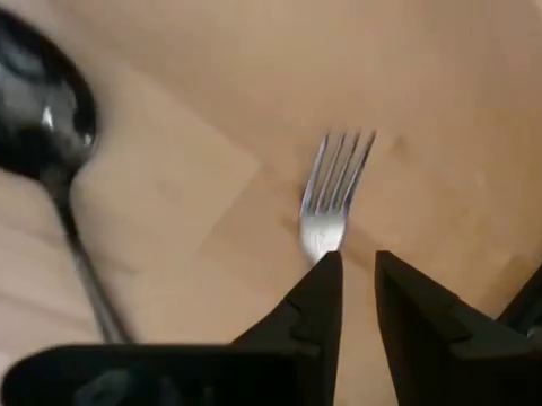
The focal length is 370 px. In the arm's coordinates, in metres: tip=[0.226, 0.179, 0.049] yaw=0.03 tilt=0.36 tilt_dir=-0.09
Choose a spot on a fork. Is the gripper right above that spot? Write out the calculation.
Fork: at (331, 197)
Spot straight below the gripper: (295, 184)
Gap right in the picture: about 0.018 m
Gap up in the picture: about -0.010 m
Picture right, in the arm's axes = (cos(yaw), sin(yaw)) = (cos(0.03), sin(0.03)) = (1.000, 0.030)
Picture up, in the arm's axes = (-sin(yaw), cos(yaw)) = (-0.030, 1.000)
Move = gap right * picture right + gap up * picture up = 0.018 * (1.000, 0.030) + (-0.010) * (-0.030, 1.000) = (0.018, -0.009) m
New position = tip + move = (0.226, 0.179) + (0.018, -0.009) = (0.244, 0.170) m
Distance to move = sqrt(0.018^2 + (-0.009)^2) = 0.02012 m
Lined up (within 0.02 m)? 0.02012 >= 0.02, so no
